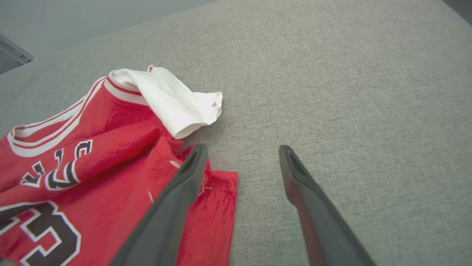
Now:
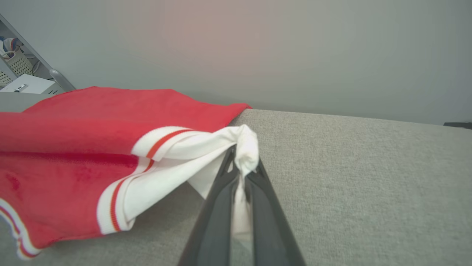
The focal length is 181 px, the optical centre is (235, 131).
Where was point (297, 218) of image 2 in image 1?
[221, 26]
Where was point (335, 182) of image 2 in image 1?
[243, 9]
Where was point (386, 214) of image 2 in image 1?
[270, 11]
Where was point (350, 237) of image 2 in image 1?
[249, 23]
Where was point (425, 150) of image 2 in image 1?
out of view
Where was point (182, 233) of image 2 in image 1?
[164, 49]
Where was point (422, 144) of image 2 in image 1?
out of view
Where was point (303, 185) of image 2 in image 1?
[225, 15]
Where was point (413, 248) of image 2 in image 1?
[283, 17]
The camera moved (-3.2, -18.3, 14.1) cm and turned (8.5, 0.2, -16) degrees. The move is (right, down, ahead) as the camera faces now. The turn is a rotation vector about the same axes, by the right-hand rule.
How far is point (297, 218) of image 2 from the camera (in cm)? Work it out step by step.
In image 1: (221, 26)
Lens distortion: small
Corrected for the turn = (221, 26) rotated by (-8.5, -0.2, 16) degrees = (245, 59)
Parallax in y = 59 - 218 = -159 px
Pixels from centre = 59 - 131 = -72 px
Depth = (focal length * move down - pixels from centre * move ahead) / parallax = (181 * (-18.3) - (-72) * 14.1) / (-159) = (-3312.3 - (-1015.2)) / (-159) = -2297.1 / (-159) = 14.4 cm
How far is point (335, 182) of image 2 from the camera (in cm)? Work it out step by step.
In image 1: (243, 9)
Lens distortion: small
Corrected for the turn = (243, 9) rotated by (-8.5, -0.2, 16) degrees = (269, 51)
Parallax in y = 51 - 182 = -131 px
Pixels from centre = 51 - 131 = -80 px
Depth = (focal length * move down - pixels from centre * move ahead) / parallax = (181 * (-18.3) - (-80) * 14.1) / (-131) = (-3312.3 - (-1128)) / (-131) = -2184.3 / (-131) = 16.7 cm
